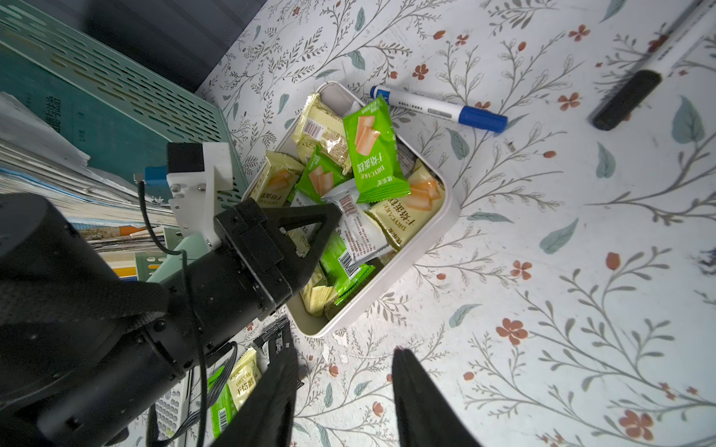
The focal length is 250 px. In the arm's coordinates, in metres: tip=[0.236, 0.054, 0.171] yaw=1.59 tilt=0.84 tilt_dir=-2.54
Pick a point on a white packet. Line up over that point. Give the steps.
White packet: at (355, 232)
Where the gripper would land: (439, 311)
Gap right in the picture ≈ -0.059 m
Gap up in the picture ≈ 0.065 m
Picture right, in the arm's axes = (cos(yaw), sin(yaw)) = (cos(1.59), sin(1.59)) = (-0.019, 1.000)
Picture up, in the arm's axes = (-sin(yaw), cos(yaw)) = (-1.000, -0.019)
Move = gap right * picture right + gap up * picture up = -0.059 * (-0.019, 1.000) + 0.065 * (-1.000, -0.019) = (-0.064, -0.060) m
Target = tip + move = (0.236, 0.054) + (-0.064, -0.060) = (0.172, -0.006) m
Length of the move = sqrt((-0.064)^2 + (-0.060)^2) = 0.088 m
Lined up already (within 0.02 m)? 0.088 >= 0.02, so no
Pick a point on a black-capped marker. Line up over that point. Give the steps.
Black-capped marker: at (628, 96)
Where the gripper would land: (439, 311)
Gap right in the picture ≈ 0.140 m
Gap up in the picture ≈ 0.147 m
Picture right, in the arm's axes = (cos(yaw), sin(yaw)) = (cos(1.59), sin(1.59)) = (-0.019, 1.000)
Picture up, in the arm's axes = (-sin(yaw), cos(yaw)) = (-1.000, -0.019)
Move = gap right * picture right + gap up * picture up = 0.140 * (-0.019, 1.000) + 0.147 * (-1.000, -0.019) = (-0.150, 0.137) m
Target = tip + move = (0.236, 0.054) + (-0.150, 0.137) = (0.086, 0.191) m
Length of the move = sqrt((-0.150)^2 + 0.137^2) = 0.203 m
Lined up already (within 0.02 m)? 0.203 >= 0.02, so no
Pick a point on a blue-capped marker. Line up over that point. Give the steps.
Blue-capped marker: at (438, 108)
Where the gripper would land: (439, 311)
Gap right in the picture ≈ 0.013 m
Gap up in the picture ≈ 0.180 m
Picture right, in the arm's axes = (cos(yaw), sin(yaw)) = (cos(1.59), sin(1.59)) = (-0.019, 1.000)
Picture up, in the arm's axes = (-sin(yaw), cos(yaw)) = (-1.000, -0.019)
Move = gap right * picture right + gap up * picture up = 0.013 * (-0.019, 1.000) + 0.180 * (-1.000, -0.019) = (-0.180, 0.010) m
Target = tip + move = (0.236, 0.054) + (-0.180, 0.010) = (0.056, 0.064) m
Length of the move = sqrt((-0.180)^2 + 0.010^2) = 0.180 m
Lined up already (within 0.02 m)? 0.180 >= 0.02, so no
